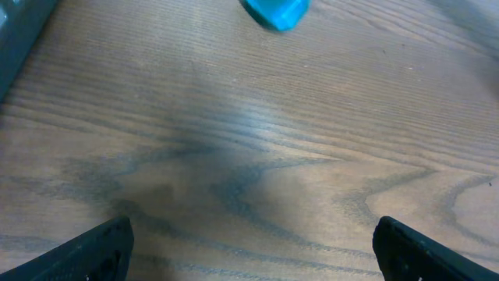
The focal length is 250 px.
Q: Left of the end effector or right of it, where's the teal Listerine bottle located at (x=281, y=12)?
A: right
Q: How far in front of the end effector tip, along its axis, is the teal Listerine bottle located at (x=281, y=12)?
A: 209 mm
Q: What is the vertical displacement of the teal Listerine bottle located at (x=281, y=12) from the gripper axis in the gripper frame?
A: up by 76 mm
